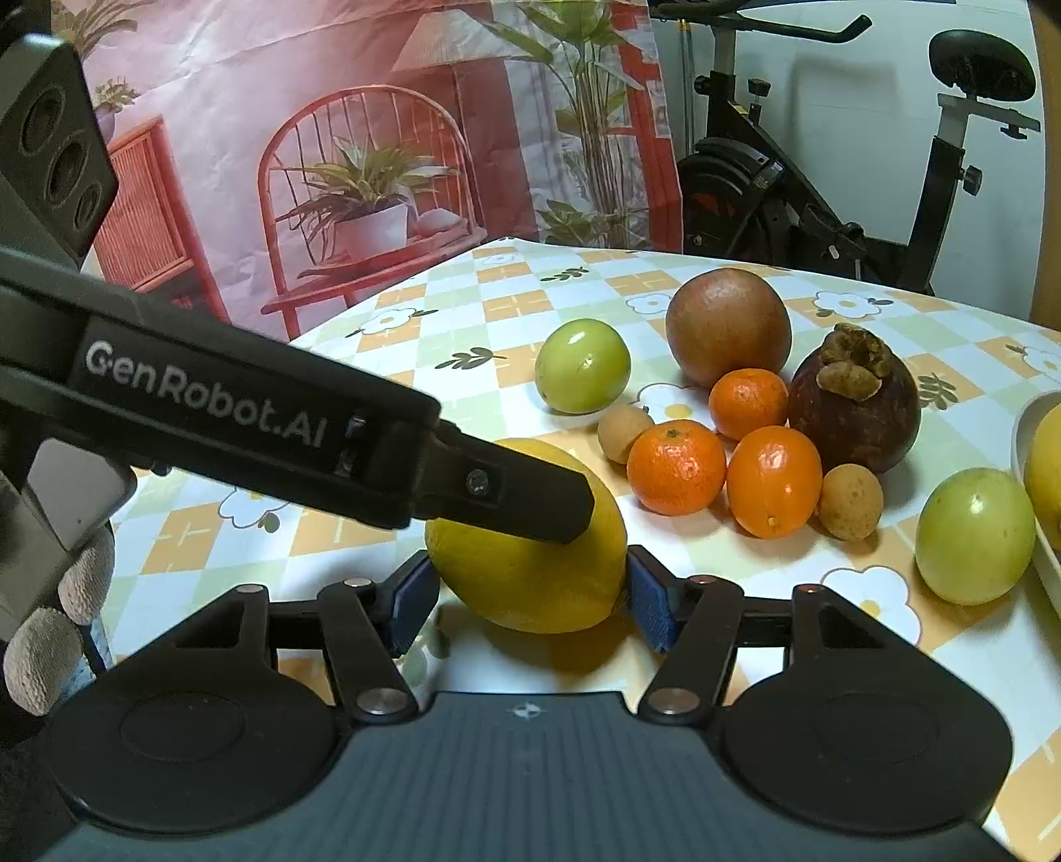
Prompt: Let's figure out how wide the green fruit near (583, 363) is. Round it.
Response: Somewhere near 4cm.

